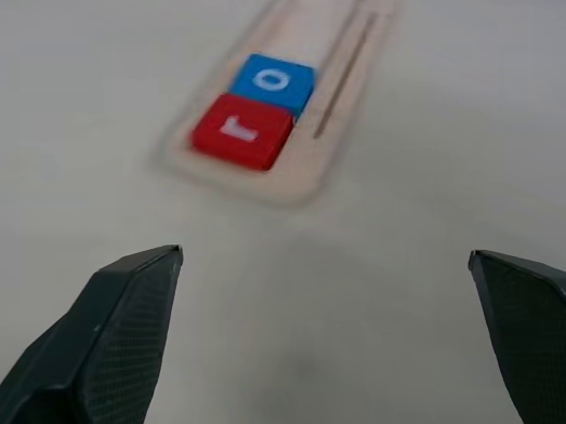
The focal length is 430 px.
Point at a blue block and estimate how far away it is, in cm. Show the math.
Position in the image: (273, 81)
Endpoints: (241, 68), (310, 94)
Size in pixels = √((310 - 241)² + (94 - 68)²) = 74 px
Real size ≈ 3.6 cm
Distance = focal length × real size / size in pixels = 430 × 3.6 / 74 = 20.9 cm
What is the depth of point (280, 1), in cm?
24.8
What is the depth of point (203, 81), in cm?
20.3
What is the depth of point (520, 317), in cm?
8.1
